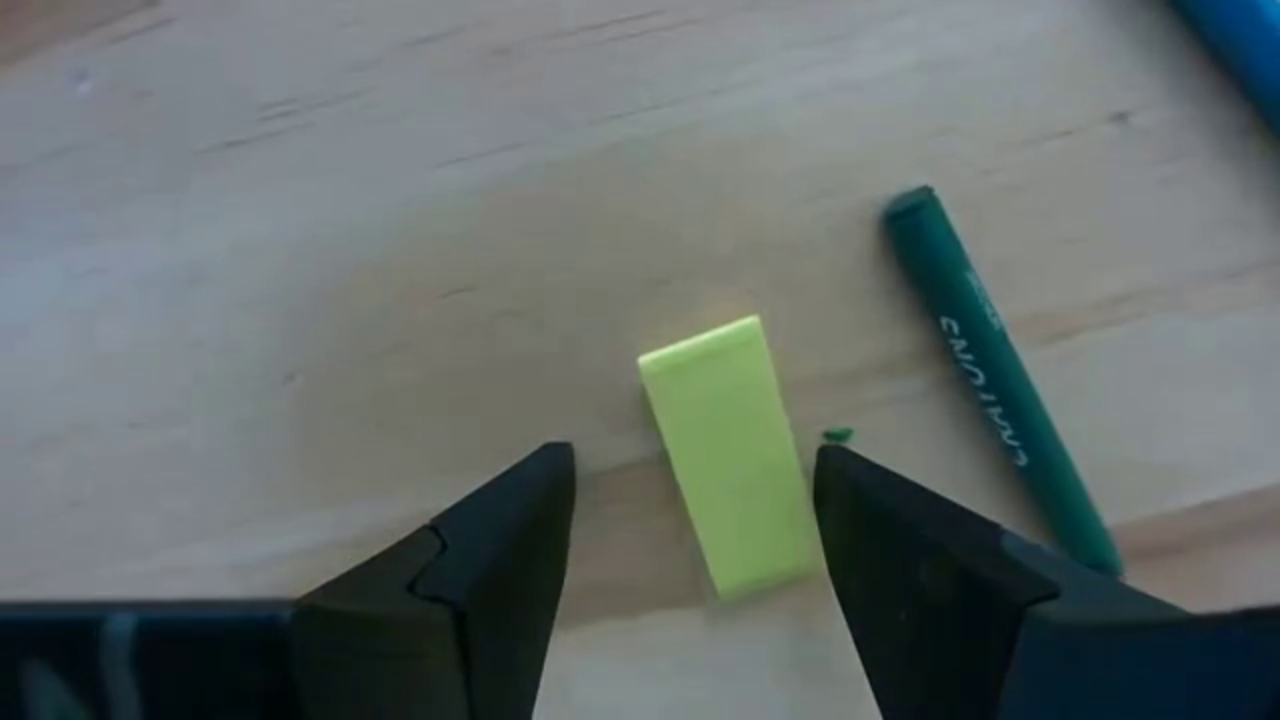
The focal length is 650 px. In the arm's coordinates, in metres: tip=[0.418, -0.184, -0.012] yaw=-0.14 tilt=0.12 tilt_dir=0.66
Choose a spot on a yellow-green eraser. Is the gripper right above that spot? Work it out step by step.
Yellow-green eraser: pixel (735, 459)
Where the gripper would land: (704, 478)
Offset right in the image: about 0.004 m
Offset up in the image: about 0.007 m
Image right, in the arm's axes = (cos(yaw), sin(yaw)) = (cos(-0.14), sin(-0.14)) = (0.990, -0.140)
Image up, in the arm's axes = (-sin(yaw), cos(yaw)) = (0.140, 0.990)
Move = offset right * image right + offset up * image up = 0.004 * (0.990, -0.140) + 0.007 * (0.140, 0.990) = (0.005, 0.006) m
Target = tip + move = (0.418, -0.184) + (0.005, 0.006) = (0.423, -0.178) m
Distance to move = sqrt(0.005^2 + 0.006^2) = 0.008 m
Lined up (within 0.02 m)? 0.008 < 0.02, so yes
